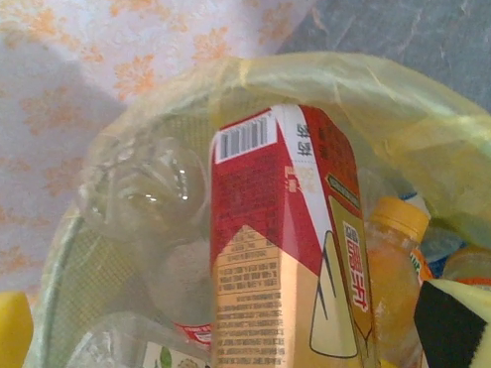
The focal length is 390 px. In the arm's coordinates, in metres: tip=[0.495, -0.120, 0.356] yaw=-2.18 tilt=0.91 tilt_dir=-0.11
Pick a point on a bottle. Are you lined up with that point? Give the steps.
Bottle: at (396, 227)
Going straight down, the gripper lands at: (310, 294)
Offset right in the image ≈ 0.018 m
Offset up in the image ≈ 0.032 m
Image right, in the arm's axes = (cos(yaw), sin(yaw)) = (cos(-2.18), sin(-2.18)) = (-0.572, -0.820)
Image up, in the arm's axes = (-sin(yaw), cos(yaw)) = (0.820, -0.572)
Move = offset right × image right + offset up × image up = 0.018 × (-0.572, -0.820) + 0.032 × (0.820, -0.572) = (0.016, -0.033) m
Goal = tip + move = (0.495, -0.120) + (0.016, -0.033) = (0.511, -0.153) m
Distance to move = √(0.016² + (-0.033)²) = 0.037 m
Lined up (within 0.02 m)? 0.037 ≥ 0.02, so no
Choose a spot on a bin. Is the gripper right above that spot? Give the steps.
Bin: at (473, 170)
Going straight down, the gripper lands at: (310, 294)
Offset right in the image ≈ 0.057 m
Offset up in the image ≈ 0.040 m
Image right, in the arm's axes = (cos(yaw), sin(yaw)) = (cos(-2.18), sin(-2.18)) = (-0.572, -0.820)
Image up, in the arm's axes = (-sin(yaw), cos(yaw)) = (0.820, -0.572)
Move = offset right × image right + offset up × image up = 0.057 × (-0.572, -0.820) + 0.040 × (0.820, -0.572) = (0.000, -0.070) m
Goal = tip + move = (0.495, -0.120) + (0.000, -0.070) = (0.495, -0.190) m
Distance to move = √(0.000² + (-0.070)²) = 0.070 m
Lined up (within 0.02 m)? 0.070 ≥ 0.02, so no
